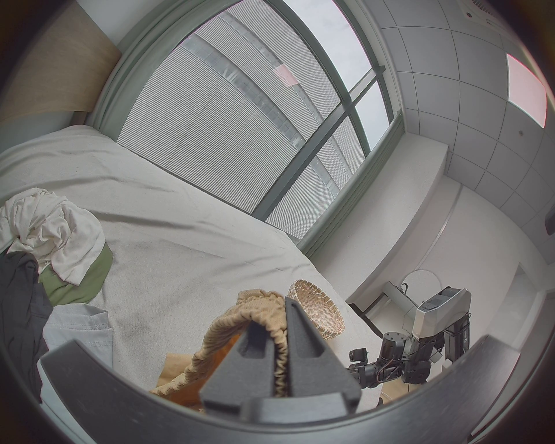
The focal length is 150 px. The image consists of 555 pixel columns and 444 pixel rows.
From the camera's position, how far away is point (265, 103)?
102.1 centimetres

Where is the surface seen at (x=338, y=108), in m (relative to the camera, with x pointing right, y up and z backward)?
(0.659, 1.241, -1.321)

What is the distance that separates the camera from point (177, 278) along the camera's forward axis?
0.320 m

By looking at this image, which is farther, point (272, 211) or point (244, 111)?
point (272, 211)

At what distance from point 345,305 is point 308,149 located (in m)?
1.408

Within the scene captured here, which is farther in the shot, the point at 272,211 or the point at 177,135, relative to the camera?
the point at 272,211

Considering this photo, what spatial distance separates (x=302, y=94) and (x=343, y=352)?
181.3 cm

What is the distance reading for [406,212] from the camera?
1.552 m

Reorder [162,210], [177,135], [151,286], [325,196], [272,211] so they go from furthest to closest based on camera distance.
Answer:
[325,196] > [272,211] > [177,135] > [162,210] > [151,286]

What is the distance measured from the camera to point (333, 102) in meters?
1.290

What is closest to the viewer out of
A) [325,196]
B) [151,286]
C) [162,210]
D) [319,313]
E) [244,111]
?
[151,286]

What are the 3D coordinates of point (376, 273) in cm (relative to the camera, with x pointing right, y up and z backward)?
(140.4, -71.6, -182.1)

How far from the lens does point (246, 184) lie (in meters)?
1.349

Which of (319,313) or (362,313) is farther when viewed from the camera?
(362,313)

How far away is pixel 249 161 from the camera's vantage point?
1.247m

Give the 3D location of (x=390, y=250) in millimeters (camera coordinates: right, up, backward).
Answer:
(1386, -344, -1557)

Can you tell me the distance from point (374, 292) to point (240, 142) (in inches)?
106.46

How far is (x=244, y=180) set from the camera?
1318 millimetres

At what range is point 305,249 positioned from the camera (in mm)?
1920

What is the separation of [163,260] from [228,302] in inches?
8.23

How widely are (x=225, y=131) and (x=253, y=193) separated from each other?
2.048ft

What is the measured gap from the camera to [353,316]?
0.846m

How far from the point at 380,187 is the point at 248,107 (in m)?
1.979
